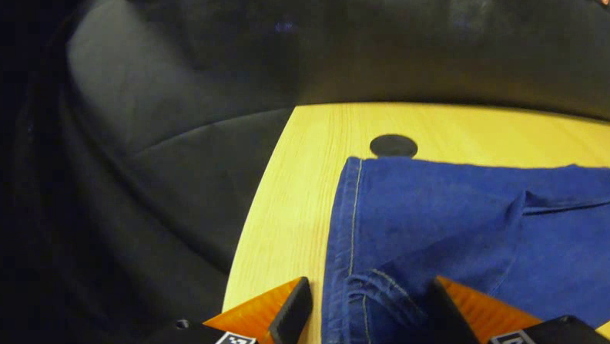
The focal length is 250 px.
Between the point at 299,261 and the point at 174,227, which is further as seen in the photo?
the point at 174,227

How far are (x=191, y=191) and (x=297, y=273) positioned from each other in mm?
431

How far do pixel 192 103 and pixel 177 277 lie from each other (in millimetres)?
376

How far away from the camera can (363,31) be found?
0.27 meters

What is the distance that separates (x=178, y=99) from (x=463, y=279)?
1.576 feet

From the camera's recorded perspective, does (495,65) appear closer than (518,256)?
No

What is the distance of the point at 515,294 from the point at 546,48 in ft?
1.33

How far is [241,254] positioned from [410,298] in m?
0.14

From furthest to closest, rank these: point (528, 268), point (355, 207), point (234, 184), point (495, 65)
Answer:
point (234, 184), point (495, 65), point (355, 207), point (528, 268)

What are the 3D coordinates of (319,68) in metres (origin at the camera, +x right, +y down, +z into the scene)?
(0.012, -0.170, 0.330)

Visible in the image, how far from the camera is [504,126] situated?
0.895 ft

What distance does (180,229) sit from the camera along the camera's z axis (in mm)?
509

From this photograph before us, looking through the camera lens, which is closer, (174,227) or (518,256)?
(518,256)

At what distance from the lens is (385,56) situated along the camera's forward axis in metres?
0.30

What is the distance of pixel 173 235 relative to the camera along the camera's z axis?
1.644 ft

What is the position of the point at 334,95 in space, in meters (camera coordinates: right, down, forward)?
(0.041, -0.134, 0.362)

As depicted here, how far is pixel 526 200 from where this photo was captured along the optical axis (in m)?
0.15

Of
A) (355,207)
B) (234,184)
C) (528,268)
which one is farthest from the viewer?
(234,184)

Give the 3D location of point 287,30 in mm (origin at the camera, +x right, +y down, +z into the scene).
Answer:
(-39, -219, 291)

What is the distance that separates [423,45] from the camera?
10.58 inches

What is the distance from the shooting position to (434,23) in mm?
238

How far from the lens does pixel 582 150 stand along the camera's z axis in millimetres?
198

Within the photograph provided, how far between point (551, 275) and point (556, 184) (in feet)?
0.44
